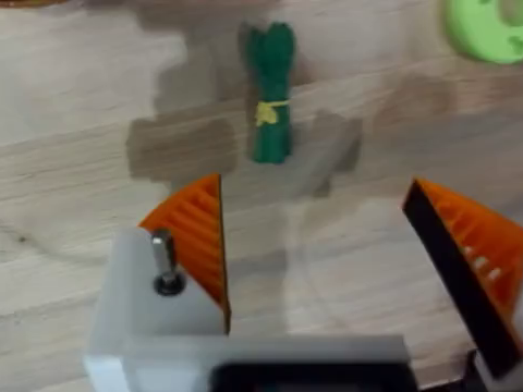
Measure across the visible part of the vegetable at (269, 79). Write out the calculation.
Actual size ≈ 9.7 cm
Edge pixels: (269, 24), (269, 162)
Size in the image = 162 - 24 = 138 px
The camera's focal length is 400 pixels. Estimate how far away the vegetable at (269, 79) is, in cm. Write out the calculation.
Depth = focal length * actual size / size in the image = 400 * 9.7 / 138 = 28.1 cm
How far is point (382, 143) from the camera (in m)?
0.328
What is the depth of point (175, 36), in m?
0.291
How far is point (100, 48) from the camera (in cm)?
28.5
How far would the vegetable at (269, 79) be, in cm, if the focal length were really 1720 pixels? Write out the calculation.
Depth = focal length * actual size / size in the image = 1720 * 9.7 / 138 = 120.9 cm
